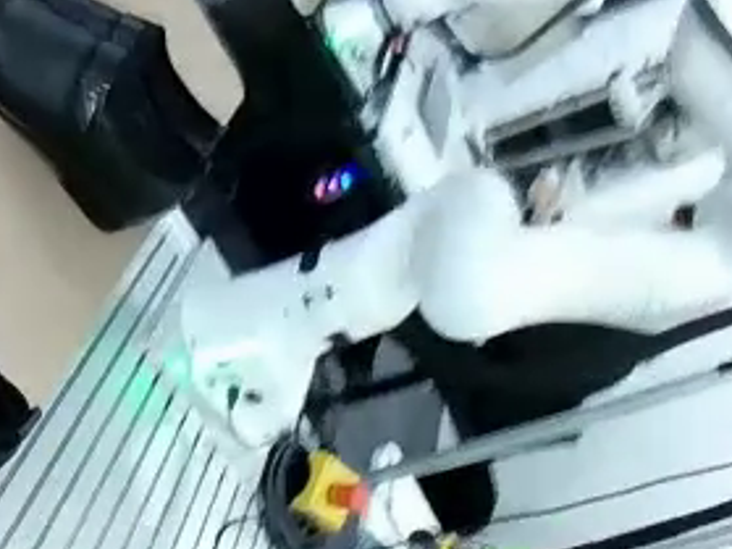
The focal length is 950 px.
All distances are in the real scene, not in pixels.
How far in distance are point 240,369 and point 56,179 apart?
15.76 inches

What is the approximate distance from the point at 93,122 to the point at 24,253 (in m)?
0.115

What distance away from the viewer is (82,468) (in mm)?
852

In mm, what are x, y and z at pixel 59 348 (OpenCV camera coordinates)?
(-220, 53, 660)

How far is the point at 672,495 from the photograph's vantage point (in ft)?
10.563

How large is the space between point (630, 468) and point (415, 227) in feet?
8.612

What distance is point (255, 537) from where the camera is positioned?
1.100 metres

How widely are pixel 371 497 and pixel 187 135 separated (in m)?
0.695

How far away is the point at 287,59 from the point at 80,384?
124.4 cm

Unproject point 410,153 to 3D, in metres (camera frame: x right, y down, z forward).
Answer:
(0.109, -0.284, 2.235)

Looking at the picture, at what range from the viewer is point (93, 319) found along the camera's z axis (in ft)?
2.324

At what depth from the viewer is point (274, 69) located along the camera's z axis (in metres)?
2.020

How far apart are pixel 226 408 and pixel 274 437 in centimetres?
9.4

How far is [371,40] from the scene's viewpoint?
212.5 centimetres

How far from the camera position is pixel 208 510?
102.4 cm

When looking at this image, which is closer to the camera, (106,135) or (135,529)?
(106,135)

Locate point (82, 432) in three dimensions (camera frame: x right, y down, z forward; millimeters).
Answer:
(-268, 151, 871)

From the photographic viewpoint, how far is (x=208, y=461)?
1.058 metres

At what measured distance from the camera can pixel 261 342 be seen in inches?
41.46
